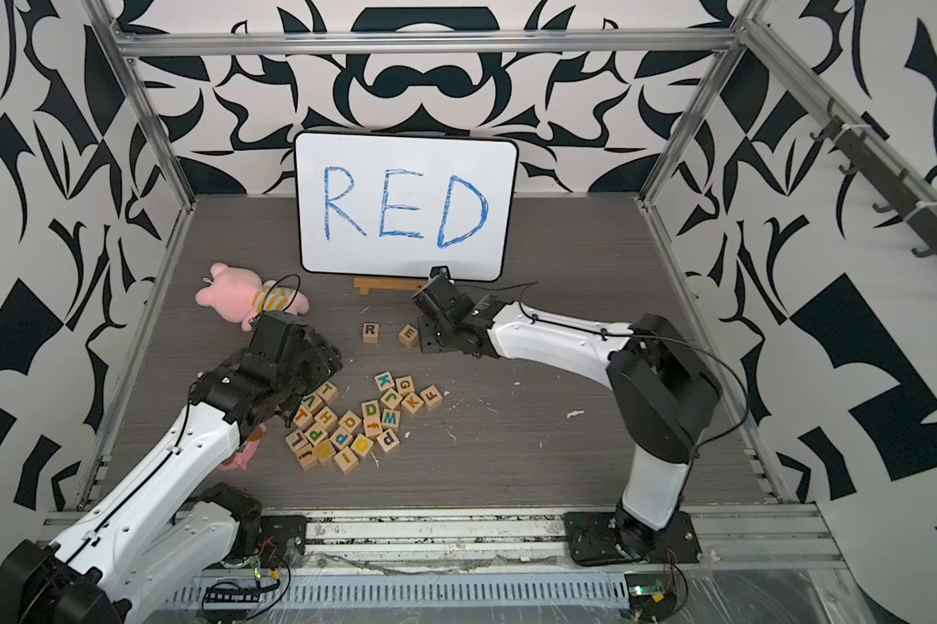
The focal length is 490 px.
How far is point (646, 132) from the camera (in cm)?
113.8
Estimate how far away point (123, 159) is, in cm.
100.4
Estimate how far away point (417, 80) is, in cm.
102.3
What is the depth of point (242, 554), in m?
0.67
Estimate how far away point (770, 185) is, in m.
0.88
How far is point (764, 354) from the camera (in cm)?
90.7
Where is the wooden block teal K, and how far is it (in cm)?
(384, 380), 89.5 cm
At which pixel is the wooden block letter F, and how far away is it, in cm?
(431, 395), 87.8 cm
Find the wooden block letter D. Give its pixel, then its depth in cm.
(371, 410), 86.1 cm
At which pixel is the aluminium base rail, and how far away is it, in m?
(533, 544), 0.765 m
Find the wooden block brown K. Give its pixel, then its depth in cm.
(412, 402), 86.8 cm
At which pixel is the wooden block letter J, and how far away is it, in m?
(390, 399), 0.876 m
